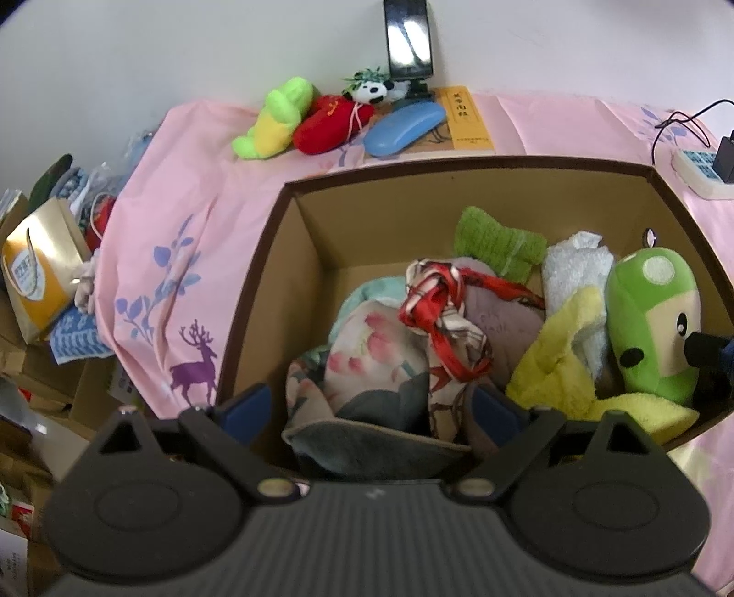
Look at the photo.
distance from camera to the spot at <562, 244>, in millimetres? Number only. 282
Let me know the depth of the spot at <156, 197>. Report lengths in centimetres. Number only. 46.4
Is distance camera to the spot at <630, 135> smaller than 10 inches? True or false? False
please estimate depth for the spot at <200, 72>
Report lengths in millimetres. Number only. 510
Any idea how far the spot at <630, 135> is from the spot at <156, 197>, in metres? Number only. 0.817
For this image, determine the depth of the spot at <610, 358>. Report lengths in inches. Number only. 7.9
